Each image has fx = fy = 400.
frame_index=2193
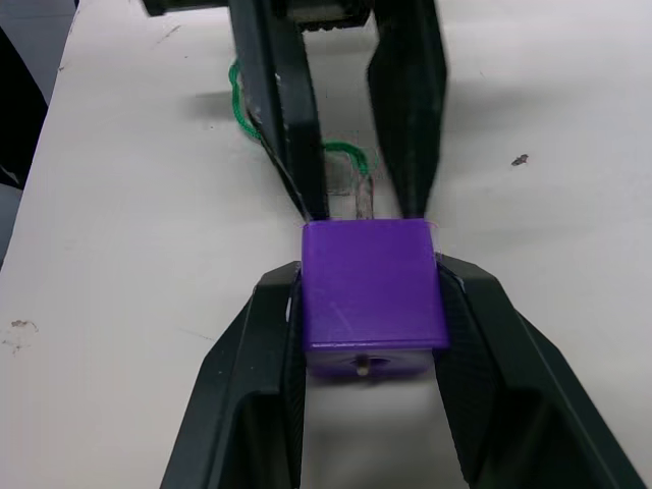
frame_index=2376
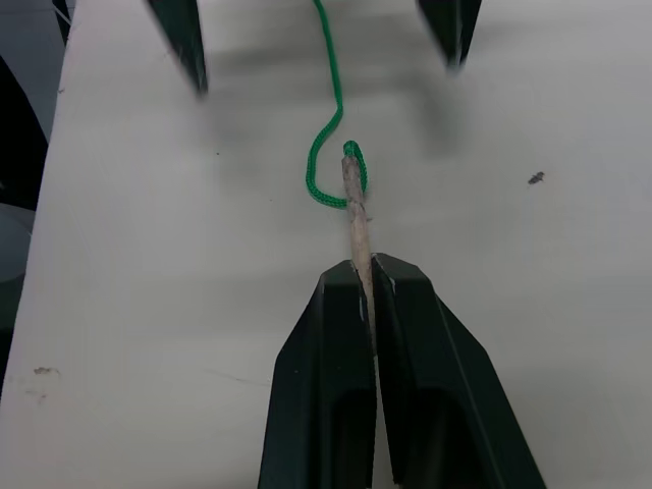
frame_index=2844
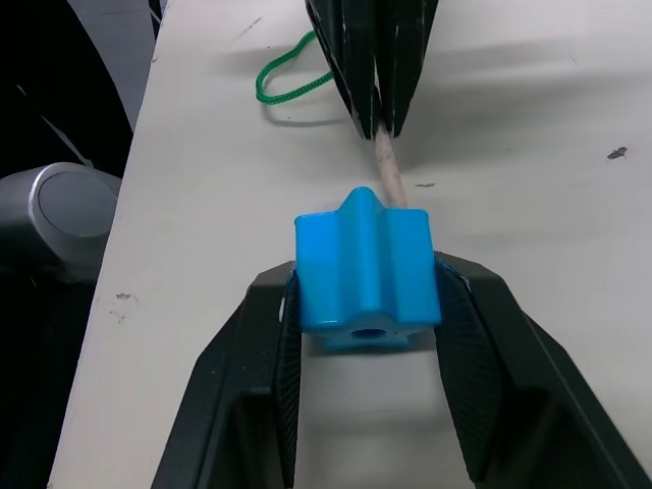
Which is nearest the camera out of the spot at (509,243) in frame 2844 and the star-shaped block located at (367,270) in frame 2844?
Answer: Looks like the star-shaped block located at (367,270) in frame 2844.
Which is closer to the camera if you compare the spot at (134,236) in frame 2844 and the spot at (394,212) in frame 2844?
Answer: The spot at (394,212) in frame 2844 is closer to the camera.
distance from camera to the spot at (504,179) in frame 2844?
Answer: Its depth is about 112 millimetres.
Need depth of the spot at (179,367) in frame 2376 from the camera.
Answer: Somewhere near 93 millimetres.
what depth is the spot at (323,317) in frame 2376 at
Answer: Somewhere near 68 millimetres.
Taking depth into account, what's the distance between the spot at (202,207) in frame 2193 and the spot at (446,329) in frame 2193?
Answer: That's roughly 74 millimetres.
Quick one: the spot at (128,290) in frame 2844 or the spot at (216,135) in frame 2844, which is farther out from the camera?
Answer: the spot at (216,135) in frame 2844
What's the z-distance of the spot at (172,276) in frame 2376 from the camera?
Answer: Looks like 105 millimetres.
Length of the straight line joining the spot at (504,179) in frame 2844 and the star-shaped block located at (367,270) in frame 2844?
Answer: My estimate is 60 millimetres.
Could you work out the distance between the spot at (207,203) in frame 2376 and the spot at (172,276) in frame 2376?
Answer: About 24 millimetres, straight-line.
